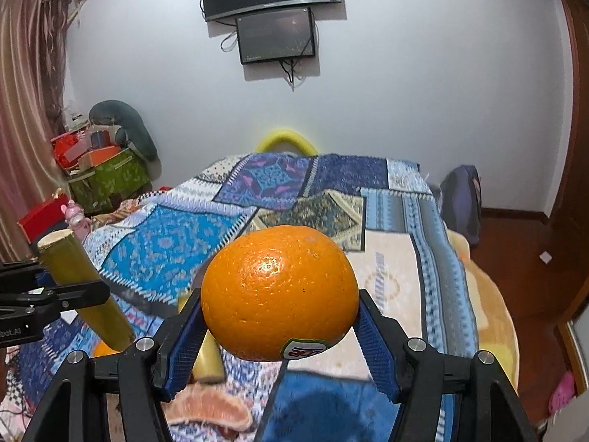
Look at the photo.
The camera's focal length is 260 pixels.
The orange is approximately 62 millimeters in width.
